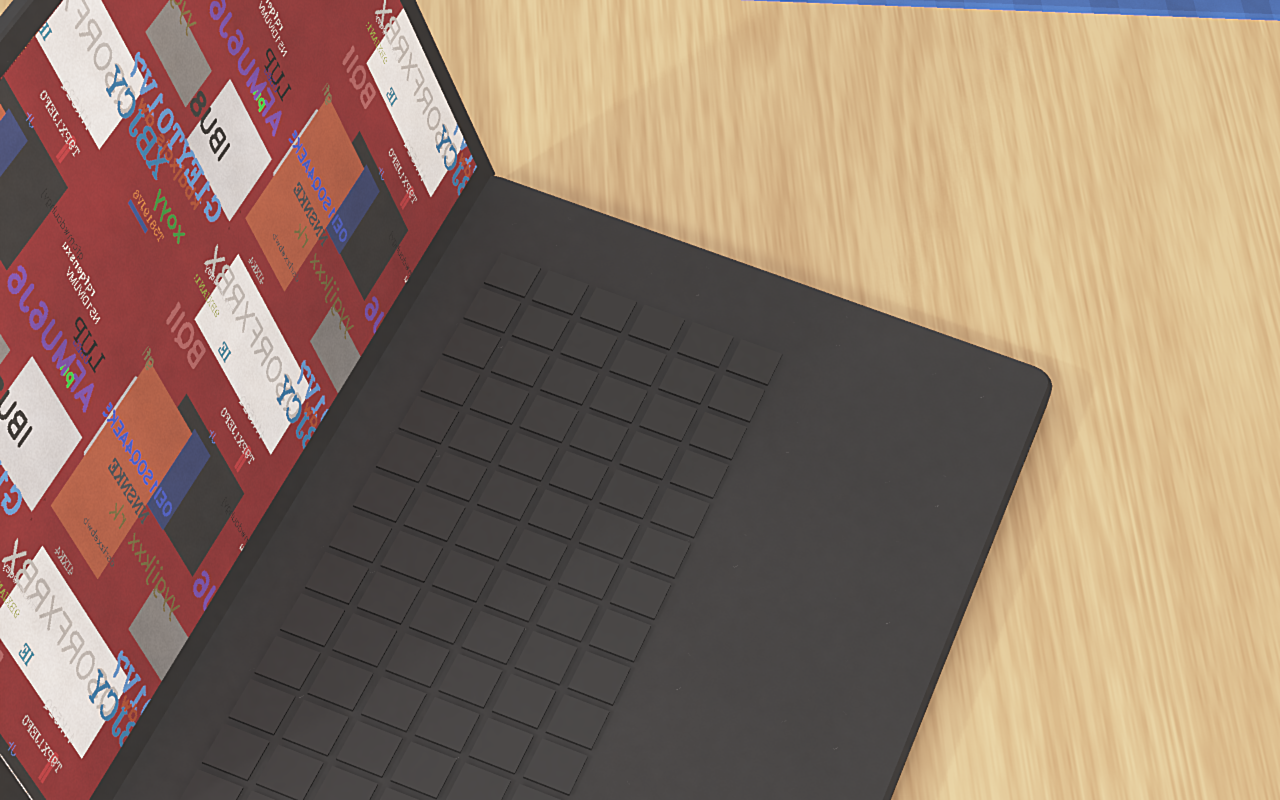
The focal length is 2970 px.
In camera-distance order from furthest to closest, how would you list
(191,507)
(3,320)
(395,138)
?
(395,138)
(191,507)
(3,320)

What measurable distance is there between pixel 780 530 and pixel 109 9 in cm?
29.0

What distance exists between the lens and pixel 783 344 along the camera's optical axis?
1083 mm

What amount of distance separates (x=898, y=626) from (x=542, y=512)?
0.419ft

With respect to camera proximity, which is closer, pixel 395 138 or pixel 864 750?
pixel 864 750

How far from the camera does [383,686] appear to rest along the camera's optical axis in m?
0.970

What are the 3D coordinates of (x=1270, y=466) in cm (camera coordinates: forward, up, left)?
(108.5, -2.4, -23.0)

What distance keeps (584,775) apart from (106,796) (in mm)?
151

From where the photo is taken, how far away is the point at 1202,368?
111.2 cm

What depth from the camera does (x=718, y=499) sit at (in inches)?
40.72

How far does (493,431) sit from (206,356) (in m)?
0.118

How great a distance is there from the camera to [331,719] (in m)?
0.959

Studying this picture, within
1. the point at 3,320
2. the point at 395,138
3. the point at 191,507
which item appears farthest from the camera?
the point at 395,138

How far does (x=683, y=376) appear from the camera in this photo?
3.501 feet

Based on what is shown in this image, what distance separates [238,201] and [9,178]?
11.3 cm

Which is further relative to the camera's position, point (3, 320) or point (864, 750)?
point (864, 750)

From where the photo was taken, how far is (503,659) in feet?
3.219

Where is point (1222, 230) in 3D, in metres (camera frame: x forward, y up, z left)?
(1.160, 0.066, -0.227)

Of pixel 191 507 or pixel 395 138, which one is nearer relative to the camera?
pixel 191 507

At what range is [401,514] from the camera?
40.01 inches

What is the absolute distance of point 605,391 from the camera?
105.9 cm

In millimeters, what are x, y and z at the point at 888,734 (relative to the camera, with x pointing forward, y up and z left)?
(978, -110, -82)

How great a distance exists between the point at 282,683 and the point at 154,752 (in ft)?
0.157
